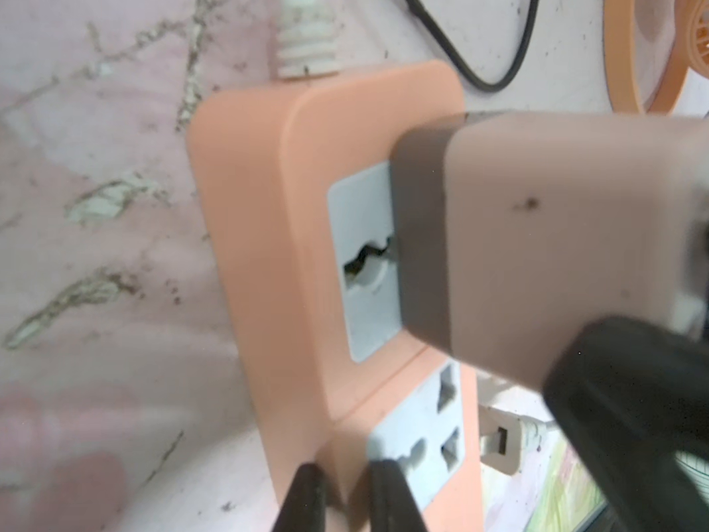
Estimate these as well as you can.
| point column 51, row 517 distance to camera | 0.08 m |
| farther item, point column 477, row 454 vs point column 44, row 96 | point column 477, row 454 |
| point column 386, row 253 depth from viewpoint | 0.08 m |
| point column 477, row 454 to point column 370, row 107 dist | 0.10 m |
